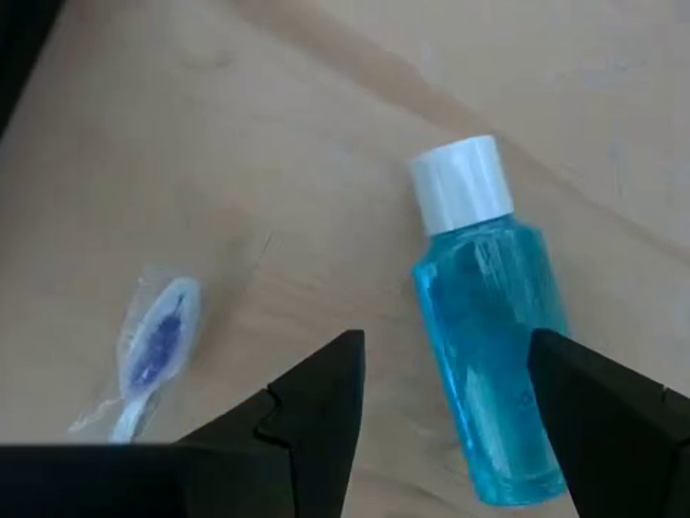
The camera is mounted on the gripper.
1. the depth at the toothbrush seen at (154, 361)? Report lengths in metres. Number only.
0.135
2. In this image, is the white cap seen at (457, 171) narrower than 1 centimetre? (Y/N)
N
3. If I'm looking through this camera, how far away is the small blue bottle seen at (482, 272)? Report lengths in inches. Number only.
4.6
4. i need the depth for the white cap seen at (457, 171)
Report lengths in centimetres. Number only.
12.0
